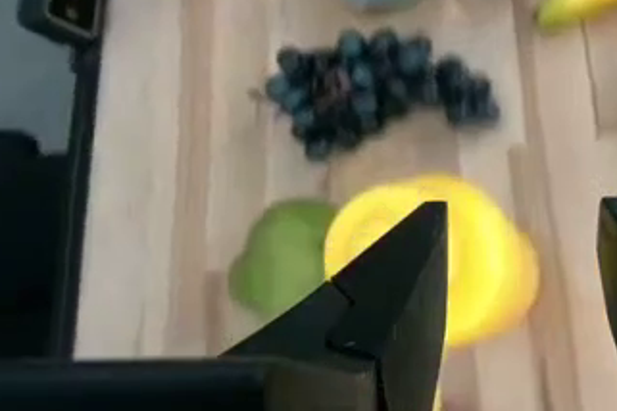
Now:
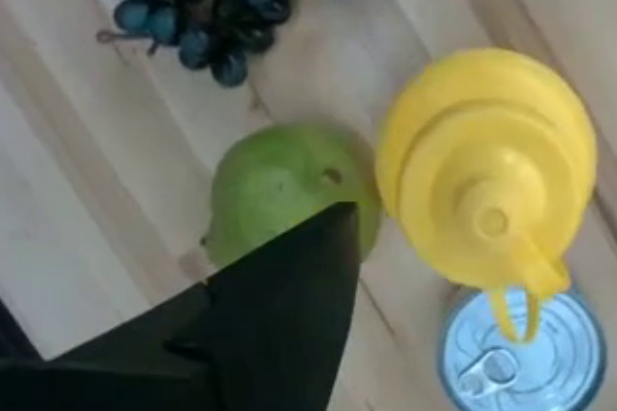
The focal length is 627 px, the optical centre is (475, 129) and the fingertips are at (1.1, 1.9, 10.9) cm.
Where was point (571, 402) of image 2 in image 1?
out of view
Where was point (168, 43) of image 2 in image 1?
[289, 112]
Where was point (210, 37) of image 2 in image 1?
[316, 120]
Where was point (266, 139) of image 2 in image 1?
[312, 206]
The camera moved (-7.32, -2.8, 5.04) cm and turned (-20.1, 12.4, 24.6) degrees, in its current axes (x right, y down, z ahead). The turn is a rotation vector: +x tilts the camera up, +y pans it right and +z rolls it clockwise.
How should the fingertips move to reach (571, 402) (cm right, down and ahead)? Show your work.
Same point in image 1: out of view, so can't triangulate
Depth by eye: about 32.0 cm
Right of the camera: about 5.0 cm
Down from the camera: about 14.1 cm
From the fingertips = (right, down, depth) - fingertips = (5.0, 14.1, 32.0) - (1.1, 1.9, 10.9) = (3.9, 12.2, 21.1) cm
Between the fingers? no
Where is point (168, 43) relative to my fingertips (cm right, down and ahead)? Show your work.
Same point in image 1: (289, 112)
Lens distortion: small
With the camera's turn undone = (289, 112) rotated by (20.1, -12.4, -24.6) degrees = (78, 1)
Shift in x = 78 - 168 = -90 px
Pixels from centre = 78 - 475 = -397 px
Depth = (focal length * move right - pixels from centre * move ahead) / shift = (627 * (-7.32) - (-397) * 5.04) / (-90) = (-4589.64 - (-2000.88)) / (-90) = -2588.76 / (-90) = 28.8 cm
Right of the camera: about -14.3 cm
Down from the camera: about -4.0 cm
From the fingertips = (right, down, depth) - fingertips = (-14.3, -4.0, 28.8) - (1.1, 1.9, 10.9) = (-15.4, -5.9, 17.9) cm
Between the fingers? no
